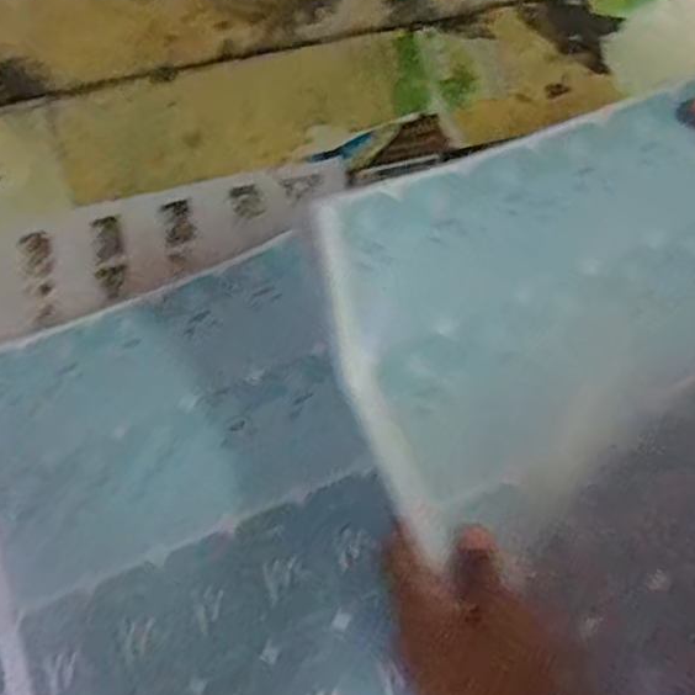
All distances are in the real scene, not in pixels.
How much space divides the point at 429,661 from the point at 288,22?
0.546 m

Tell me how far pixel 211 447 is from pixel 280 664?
0.165 m

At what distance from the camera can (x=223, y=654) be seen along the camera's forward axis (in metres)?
0.533

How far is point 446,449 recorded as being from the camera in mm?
420

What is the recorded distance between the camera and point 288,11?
2.051 ft

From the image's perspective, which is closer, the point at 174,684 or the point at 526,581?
the point at 526,581

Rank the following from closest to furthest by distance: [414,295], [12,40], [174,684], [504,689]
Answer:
[504,689], [414,295], [174,684], [12,40]

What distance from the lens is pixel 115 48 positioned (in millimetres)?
631

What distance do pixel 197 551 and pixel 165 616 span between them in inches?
1.90

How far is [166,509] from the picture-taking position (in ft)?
1.831

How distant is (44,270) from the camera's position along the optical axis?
647mm

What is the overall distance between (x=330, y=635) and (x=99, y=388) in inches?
10.20

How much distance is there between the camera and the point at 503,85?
0.630 metres

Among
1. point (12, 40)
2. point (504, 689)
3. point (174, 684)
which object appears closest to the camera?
point (504, 689)

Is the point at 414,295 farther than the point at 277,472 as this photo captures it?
No

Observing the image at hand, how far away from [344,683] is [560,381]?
10.63 inches

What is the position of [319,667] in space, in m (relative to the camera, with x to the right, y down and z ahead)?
(-0.016, 0.229, 0.525)

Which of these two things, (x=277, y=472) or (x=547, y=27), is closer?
(x=277, y=472)

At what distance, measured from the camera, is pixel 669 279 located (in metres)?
0.453

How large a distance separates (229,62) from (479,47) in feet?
0.786

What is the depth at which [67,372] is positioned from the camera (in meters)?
0.583

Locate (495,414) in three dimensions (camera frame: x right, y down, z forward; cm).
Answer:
(9.5, 4.2, 43.1)

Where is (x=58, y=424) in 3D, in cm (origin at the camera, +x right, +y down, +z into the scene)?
(-21.8, 5.7, 58.0)
